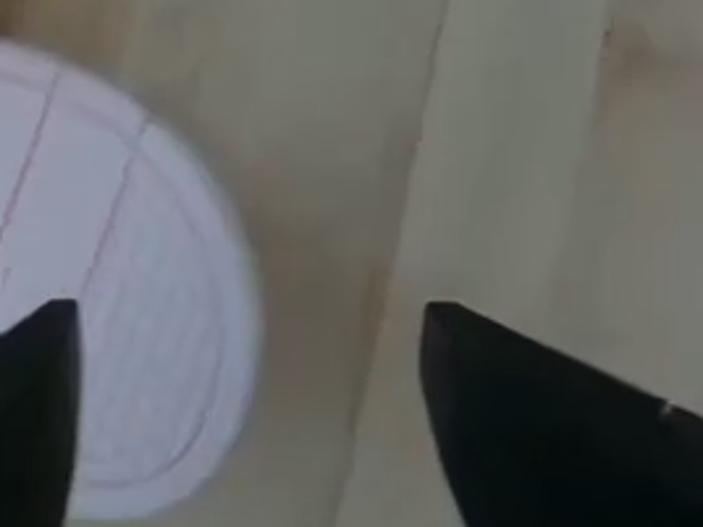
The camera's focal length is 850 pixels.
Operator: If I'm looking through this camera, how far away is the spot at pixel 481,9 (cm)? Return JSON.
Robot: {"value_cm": 25.8}
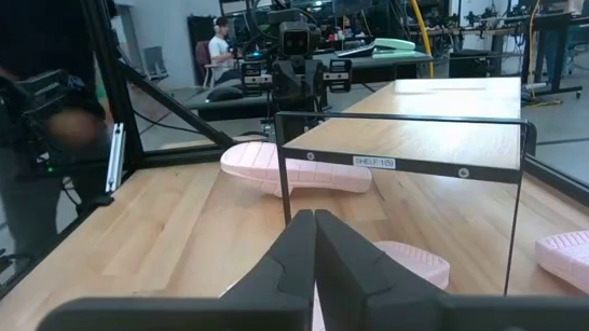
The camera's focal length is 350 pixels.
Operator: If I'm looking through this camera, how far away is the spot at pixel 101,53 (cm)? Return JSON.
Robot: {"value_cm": 68.5}
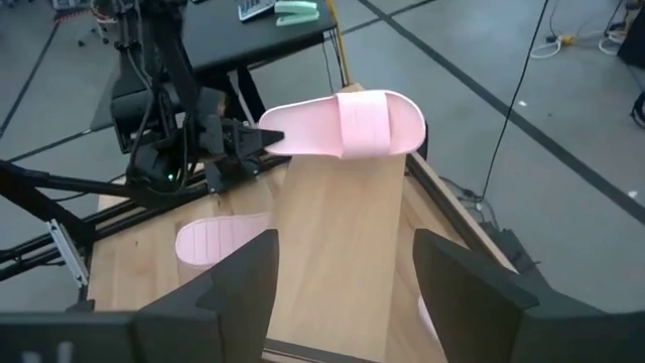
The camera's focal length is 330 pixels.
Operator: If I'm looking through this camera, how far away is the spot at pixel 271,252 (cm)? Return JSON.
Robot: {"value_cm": 9.0}
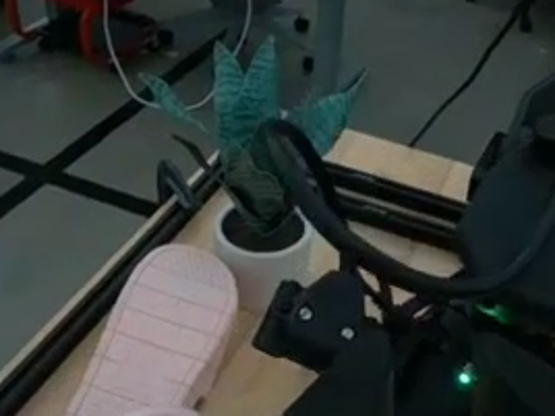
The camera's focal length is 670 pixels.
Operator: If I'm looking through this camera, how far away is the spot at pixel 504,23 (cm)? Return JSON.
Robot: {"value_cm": 345.4}
